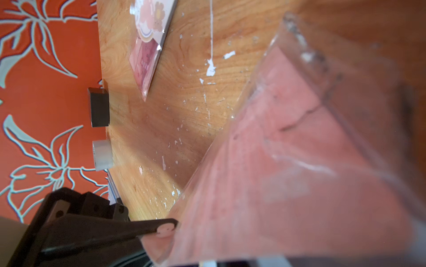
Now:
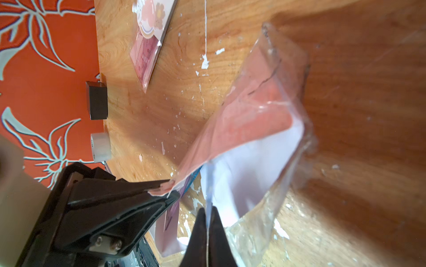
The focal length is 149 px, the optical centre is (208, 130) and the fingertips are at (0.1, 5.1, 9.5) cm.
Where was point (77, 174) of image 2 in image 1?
[62, 202]
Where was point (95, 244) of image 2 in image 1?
out of view
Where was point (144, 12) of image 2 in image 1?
[142, 13]
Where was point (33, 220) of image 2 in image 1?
out of view
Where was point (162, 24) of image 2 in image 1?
[161, 26]
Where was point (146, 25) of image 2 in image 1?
[144, 27]
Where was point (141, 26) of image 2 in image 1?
[140, 29]
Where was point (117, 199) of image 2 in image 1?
[103, 246]
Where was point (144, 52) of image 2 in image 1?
[144, 58]
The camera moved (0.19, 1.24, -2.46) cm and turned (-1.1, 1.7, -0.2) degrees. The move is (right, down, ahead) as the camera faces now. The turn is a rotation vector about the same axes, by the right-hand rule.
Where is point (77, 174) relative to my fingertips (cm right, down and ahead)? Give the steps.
Same point in image 1: (62, 202)
Lens distortion: small
With the camera's turn undone = (62, 202) rotated by (1.1, -1.7, 0.2) degrees = (54, 200)
Shift in y = 200 − 174 = 26 px
Pixels from centre = 200 − 130 = 70 px
Depth = (focal length × move down − pixels from centre × move ahead) ÷ shift = (149 × 1.24 − 70 × (-2.46)) ÷ 26 = (184.76 − (-172.2)) ÷ 26 = 356.96 ÷ 26 = 13.7 cm
Right of the camera ≈ -12.1 cm
Down from the camera ≈ 3.8 cm
From the fingertips = (right, down, depth) − fingertips = (-12.1, 3.8, 13.7) − (0.1, 5.1, 9.5) = (-12.2, -1.3, 4.2) cm
If I closed now, would that point be between the fingertips? no
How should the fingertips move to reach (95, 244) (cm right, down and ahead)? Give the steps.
Same point in image 1: out of view, so can't triangulate
Depth by eye ≈ 11.2 cm
Right of the camera ≈ -8.5 cm
Down from the camera ≈ 8.0 cm
From the fingertips = (right, down, depth) − fingertips = (-8.5, 8.0, 11.2) − (0.1, 5.1, 9.5) = (-8.6, 2.9, 1.7) cm
If I closed now, would that point be between the fingertips? no
